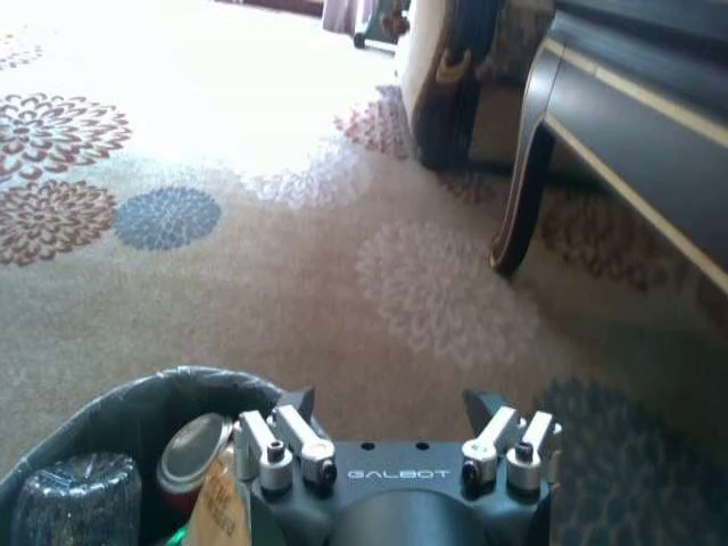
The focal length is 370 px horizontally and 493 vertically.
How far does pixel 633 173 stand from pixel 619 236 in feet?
2.645

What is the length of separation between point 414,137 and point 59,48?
5.536 ft

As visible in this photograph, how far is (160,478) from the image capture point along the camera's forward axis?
0.263 metres

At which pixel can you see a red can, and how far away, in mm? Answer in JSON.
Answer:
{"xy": [190, 457], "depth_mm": 268}

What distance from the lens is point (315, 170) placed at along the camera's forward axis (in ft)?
4.000

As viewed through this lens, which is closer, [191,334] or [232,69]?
[191,334]

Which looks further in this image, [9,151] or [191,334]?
[9,151]

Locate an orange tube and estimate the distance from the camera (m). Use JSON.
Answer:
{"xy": [217, 509], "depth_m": 0.207}

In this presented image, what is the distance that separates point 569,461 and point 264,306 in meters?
0.599

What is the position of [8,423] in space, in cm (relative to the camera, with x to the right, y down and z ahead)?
(-51.8, 15.5, 52.9)

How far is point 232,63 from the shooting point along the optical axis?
1939mm

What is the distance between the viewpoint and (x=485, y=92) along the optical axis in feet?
4.055

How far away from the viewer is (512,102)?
123.7cm

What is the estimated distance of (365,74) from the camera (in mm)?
2162

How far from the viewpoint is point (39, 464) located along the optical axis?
0.747 ft

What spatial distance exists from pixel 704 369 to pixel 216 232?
1.151 meters

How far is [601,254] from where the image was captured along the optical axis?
1110 mm

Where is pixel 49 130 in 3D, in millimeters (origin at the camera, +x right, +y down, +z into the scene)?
(-993, -349, 1143)

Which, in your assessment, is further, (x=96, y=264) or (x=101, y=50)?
(x=101, y=50)

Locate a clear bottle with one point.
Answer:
[79, 501]
